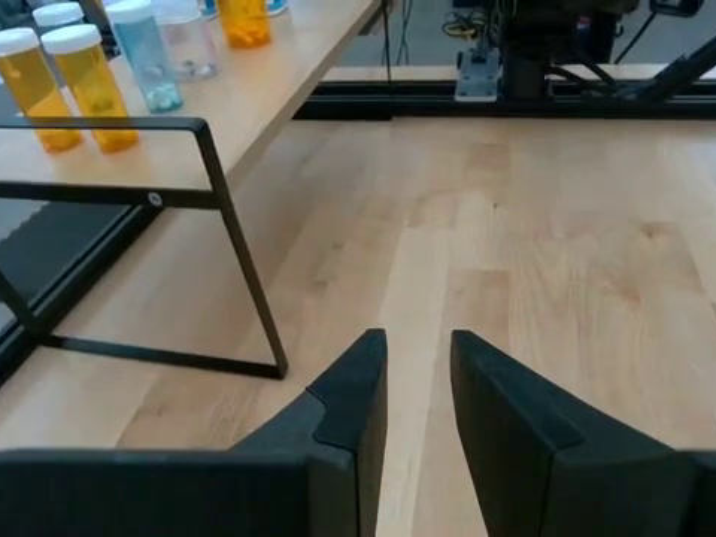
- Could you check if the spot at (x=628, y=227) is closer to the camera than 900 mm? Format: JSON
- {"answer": true}
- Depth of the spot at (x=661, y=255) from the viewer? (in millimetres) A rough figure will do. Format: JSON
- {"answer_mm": 375}
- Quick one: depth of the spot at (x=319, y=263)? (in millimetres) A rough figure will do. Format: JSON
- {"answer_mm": 412}
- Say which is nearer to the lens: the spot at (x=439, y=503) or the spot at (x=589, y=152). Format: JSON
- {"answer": "spot at (x=439, y=503)"}
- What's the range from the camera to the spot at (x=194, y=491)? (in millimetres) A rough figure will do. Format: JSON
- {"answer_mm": 35}
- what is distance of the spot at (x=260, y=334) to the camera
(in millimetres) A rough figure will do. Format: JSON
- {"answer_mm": 357}
